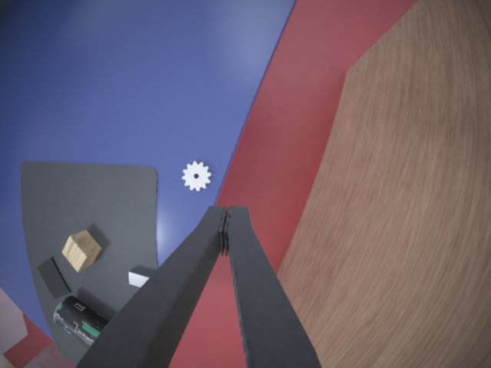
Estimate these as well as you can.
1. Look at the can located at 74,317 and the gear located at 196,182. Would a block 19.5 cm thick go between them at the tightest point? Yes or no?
Yes
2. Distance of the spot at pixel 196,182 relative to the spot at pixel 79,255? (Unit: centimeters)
Roughly 21.7 cm
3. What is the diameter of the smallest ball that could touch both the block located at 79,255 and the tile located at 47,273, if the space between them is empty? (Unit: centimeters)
Roughly 9.4 cm
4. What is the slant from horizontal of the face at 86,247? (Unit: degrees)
Roughly 90 deg
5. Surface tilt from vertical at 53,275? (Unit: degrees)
Roughly 90 deg
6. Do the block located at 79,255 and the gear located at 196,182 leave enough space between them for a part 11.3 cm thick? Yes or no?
Yes
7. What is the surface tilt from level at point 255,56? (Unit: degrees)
Roughly 0 deg
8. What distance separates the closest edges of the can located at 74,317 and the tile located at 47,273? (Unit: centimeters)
Roughly 1.2 cm
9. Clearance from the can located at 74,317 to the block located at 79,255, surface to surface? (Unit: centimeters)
Roughly 8.6 cm
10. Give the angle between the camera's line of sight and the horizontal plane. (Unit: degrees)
Roughly 88 deg
